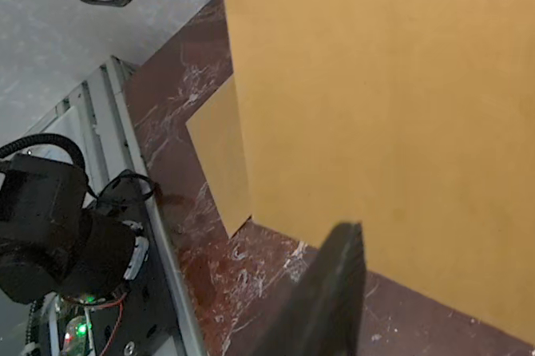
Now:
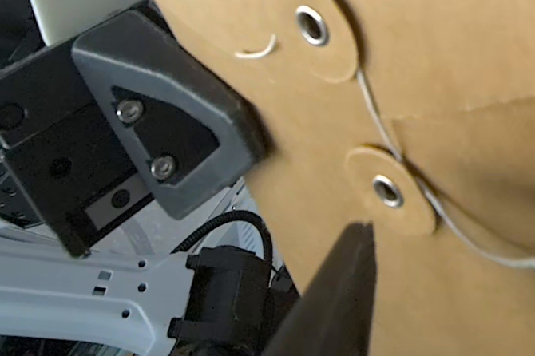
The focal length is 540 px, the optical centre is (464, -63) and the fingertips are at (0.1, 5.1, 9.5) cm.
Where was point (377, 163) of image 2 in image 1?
out of view
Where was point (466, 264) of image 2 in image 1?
out of view
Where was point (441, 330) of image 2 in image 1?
[375, 13]
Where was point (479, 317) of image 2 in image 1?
out of view
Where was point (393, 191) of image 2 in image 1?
out of view
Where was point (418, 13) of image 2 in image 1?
out of view
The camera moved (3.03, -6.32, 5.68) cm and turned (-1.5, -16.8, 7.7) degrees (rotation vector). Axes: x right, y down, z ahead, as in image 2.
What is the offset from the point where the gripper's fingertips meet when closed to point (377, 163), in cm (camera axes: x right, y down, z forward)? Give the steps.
Match in image 1: out of view, so can't triangulate
Depth ≈ 11.1 cm
Right of the camera ≈ -1.8 cm
Down from the camera ≈ 4.3 cm
From the fingertips = (right, down, depth) − fingertips = (-1.8, 4.3, 11.1) − (0.1, 5.1, 9.5) = (-1.9, -0.8, 1.6) cm
Would the fingertips close on that exact spot? no
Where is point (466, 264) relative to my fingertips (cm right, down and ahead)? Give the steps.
Match in image 1: out of view, so can't triangulate
Depth ≈ 11.1 cm
Right of the camera ≈ 0.0 cm
Down from the camera ≈ 6.3 cm
From the fingertips = (right, down, depth) − fingertips = (0.0, 6.3, 11.1) − (0.1, 5.1, 9.5) = (-0.1, 1.2, 1.6) cm
Would the fingertips close on that exact spot? maybe
